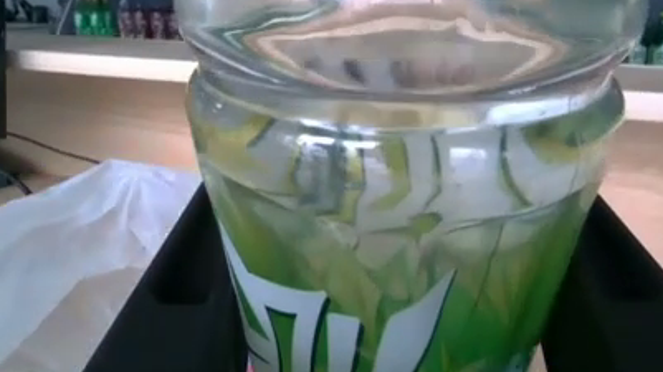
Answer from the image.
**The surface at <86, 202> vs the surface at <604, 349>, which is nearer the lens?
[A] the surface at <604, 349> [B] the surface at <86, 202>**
[A] the surface at <604, 349>

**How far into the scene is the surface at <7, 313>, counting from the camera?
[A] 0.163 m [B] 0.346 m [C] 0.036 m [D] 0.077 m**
[B] 0.346 m

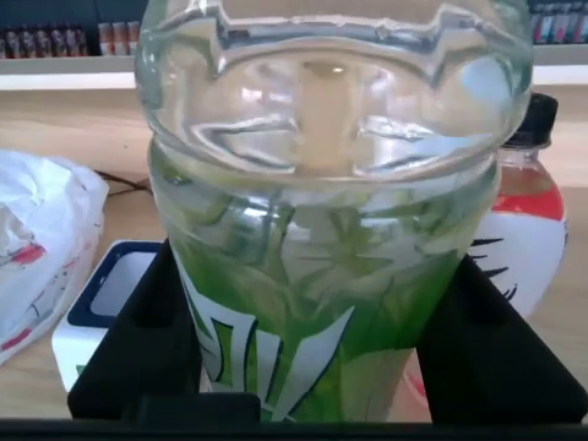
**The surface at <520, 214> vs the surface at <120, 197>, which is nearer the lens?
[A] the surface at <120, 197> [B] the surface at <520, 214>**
[B] the surface at <520, 214>

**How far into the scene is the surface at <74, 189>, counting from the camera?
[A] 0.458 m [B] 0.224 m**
[A] 0.458 m

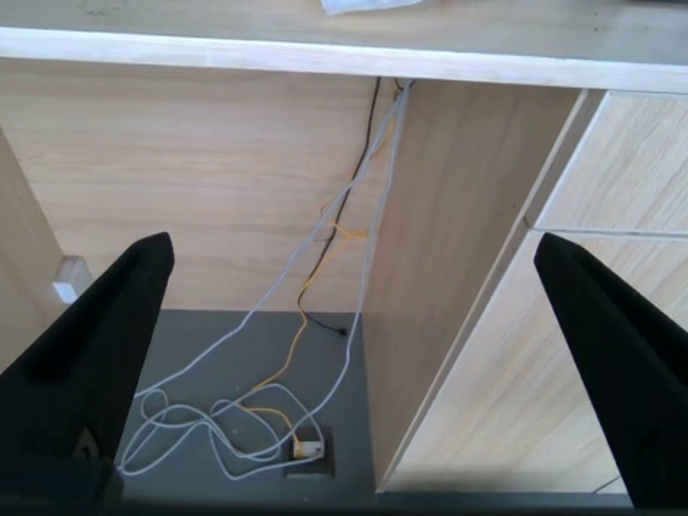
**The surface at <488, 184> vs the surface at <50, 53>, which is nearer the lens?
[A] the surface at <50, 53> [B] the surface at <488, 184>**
[A] the surface at <50, 53>

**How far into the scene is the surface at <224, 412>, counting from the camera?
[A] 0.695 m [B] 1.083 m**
[B] 1.083 m

